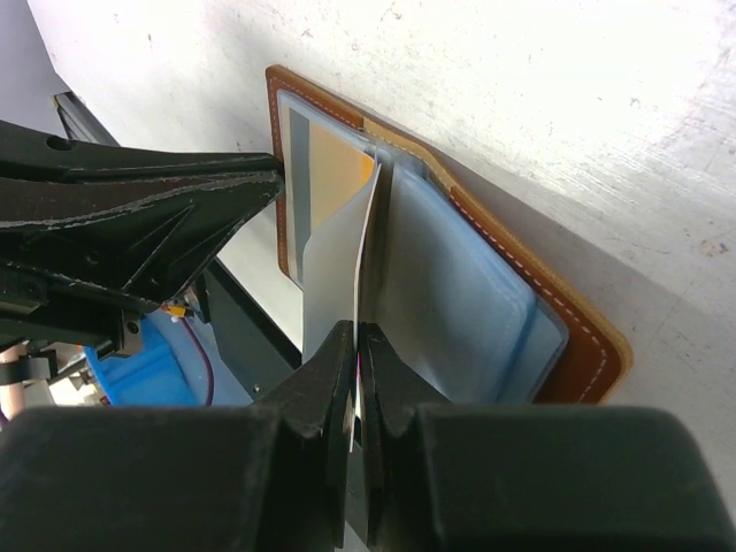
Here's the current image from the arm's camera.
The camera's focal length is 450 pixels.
Looking at the spot at x=650, y=359 and the spot at x=22, y=461, what sits nearer the lens is the spot at x=22, y=461.
Along the camera's viewing axis, the spot at x=431, y=255 is 0.137 metres out.
Of the two, the spot at x=423, y=38 and the spot at x=544, y=47, the farther is the spot at x=423, y=38.
The camera's distance to the spot at x=429, y=119 comes out to 0.125 metres.
The picture puts the spot at x=245, y=317 at a depth of 0.350 metres.
The spot at x=544, y=47 and the spot at x=429, y=119 are 0.038 metres apart.
Between the spot at x=650, y=359 and the spot at x=431, y=255, the distance is 0.062 metres.
